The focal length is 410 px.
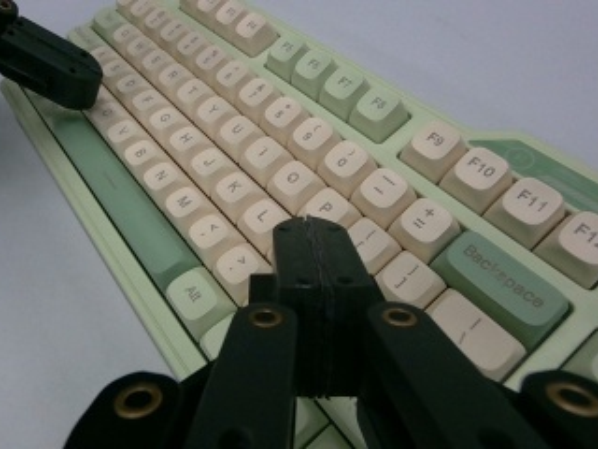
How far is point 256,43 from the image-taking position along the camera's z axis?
20.4cm

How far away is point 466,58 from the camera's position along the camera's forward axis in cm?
22.7

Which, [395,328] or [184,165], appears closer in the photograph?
[395,328]

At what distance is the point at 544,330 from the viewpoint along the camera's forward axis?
0.394 ft

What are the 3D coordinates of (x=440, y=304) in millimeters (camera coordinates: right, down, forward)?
(42, 24, 126)

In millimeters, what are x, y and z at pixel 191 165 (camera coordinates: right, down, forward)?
(-46, -25, 170)

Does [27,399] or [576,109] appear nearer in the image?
[27,399]

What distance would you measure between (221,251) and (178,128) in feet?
0.236

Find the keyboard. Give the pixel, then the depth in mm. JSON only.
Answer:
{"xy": [268, 159], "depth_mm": 165}

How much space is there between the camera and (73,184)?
18.1 cm

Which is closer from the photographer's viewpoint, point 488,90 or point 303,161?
point 303,161

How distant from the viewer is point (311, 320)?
7.6 centimetres

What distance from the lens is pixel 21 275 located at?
18.3cm

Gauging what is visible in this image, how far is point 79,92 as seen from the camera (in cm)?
17.4

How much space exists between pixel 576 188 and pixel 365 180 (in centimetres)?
7.0

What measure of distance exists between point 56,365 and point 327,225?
0.132 m

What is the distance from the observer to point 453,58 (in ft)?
0.749

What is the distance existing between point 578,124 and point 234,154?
15.8 centimetres
